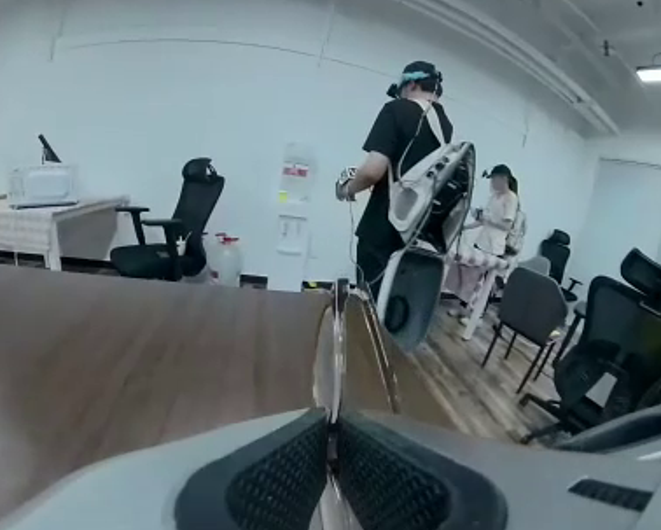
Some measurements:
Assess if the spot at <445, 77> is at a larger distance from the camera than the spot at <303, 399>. yes
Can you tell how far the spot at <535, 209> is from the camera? 270 centimeters
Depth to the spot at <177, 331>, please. 42 centimeters
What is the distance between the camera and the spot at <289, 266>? 217 centimeters
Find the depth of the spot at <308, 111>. 202 centimeters
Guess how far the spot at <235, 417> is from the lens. 29 centimeters
